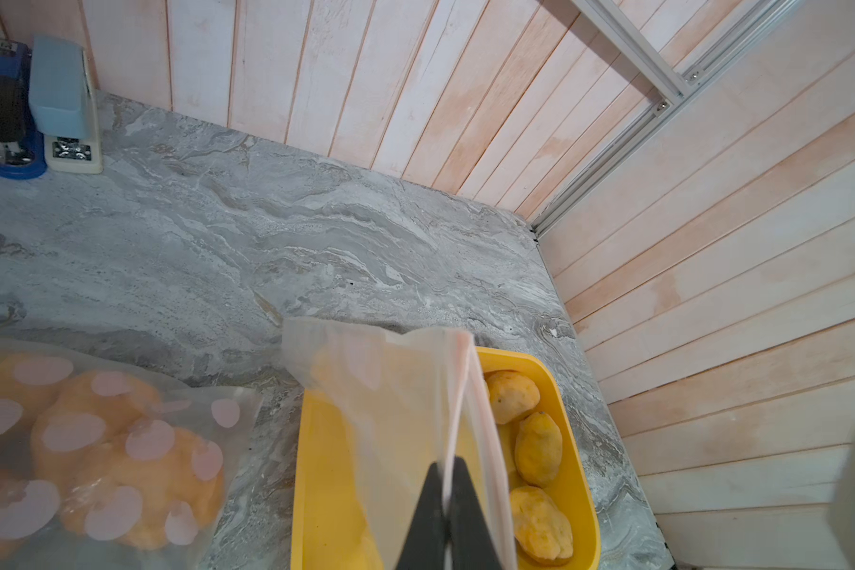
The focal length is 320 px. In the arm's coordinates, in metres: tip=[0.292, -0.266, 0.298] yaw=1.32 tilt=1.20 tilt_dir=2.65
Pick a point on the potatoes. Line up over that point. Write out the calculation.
Potatoes: pixel (537, 447)
Going straight down, the gripper lands at: (301, 522)
Gap right in the image ≈ 0.266 m
Gap up in the image ≈ 0.084 m
Image right, in the arm's axes = (cos(yaw), sin(yaw)) = (cos(1.32), sin(1.32)) = (0.248, 0.969)
Image up, in the arm's axes = (-sin(yaw), cos(yaw)) = (-0.969, 0.248)
Move = gap right × image right + gap up × image up = 0.266 × (0.248, 0.969) + 0.084 × (-0.969, 0.248) = (-0.015, 0.279) m
Target = tip + move = (0.292, -0.266) + (-0.015, 0.279) = (0.277, 0.013) m
Length of the move = √((-0.015)² + 0.279²) = 0.279 m
Lined up before the move (within 0.02 m)? 0.279 ≥ 0.02, so no
